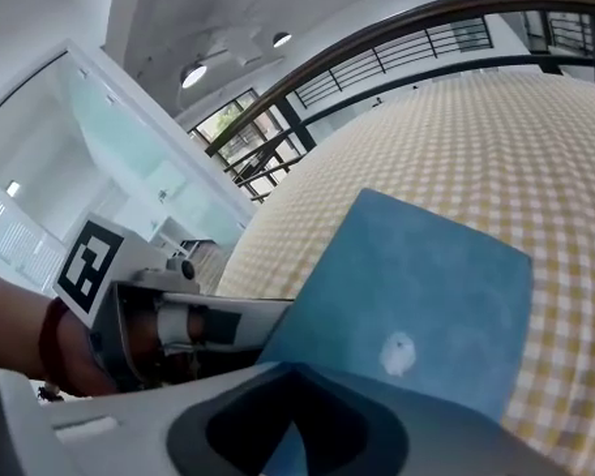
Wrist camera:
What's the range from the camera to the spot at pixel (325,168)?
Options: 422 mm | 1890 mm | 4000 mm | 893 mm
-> 422 mm
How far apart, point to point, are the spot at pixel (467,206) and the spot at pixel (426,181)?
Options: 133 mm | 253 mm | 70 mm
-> 70 mm
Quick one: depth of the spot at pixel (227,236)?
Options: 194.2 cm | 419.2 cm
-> 194.2 cm
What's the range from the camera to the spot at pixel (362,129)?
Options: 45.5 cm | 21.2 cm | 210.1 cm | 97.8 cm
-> 45.5 cm
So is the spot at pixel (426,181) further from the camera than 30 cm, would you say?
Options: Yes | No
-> No
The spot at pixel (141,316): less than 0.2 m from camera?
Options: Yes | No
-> Yes
